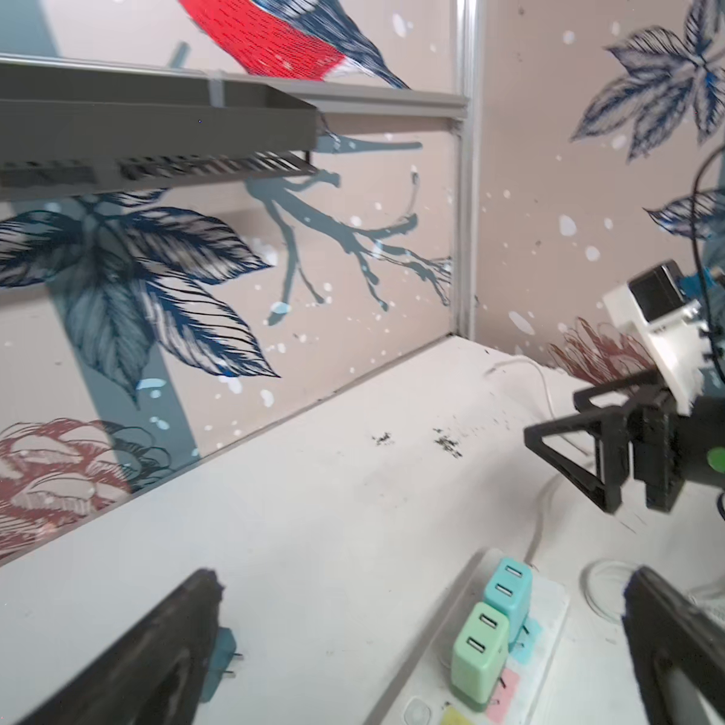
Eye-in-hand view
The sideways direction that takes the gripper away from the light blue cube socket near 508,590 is left.
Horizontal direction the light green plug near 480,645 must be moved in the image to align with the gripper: left.
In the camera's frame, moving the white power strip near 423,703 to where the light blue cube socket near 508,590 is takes 6 centimetres right, 6 centimetres up and 2 centimetres forward.
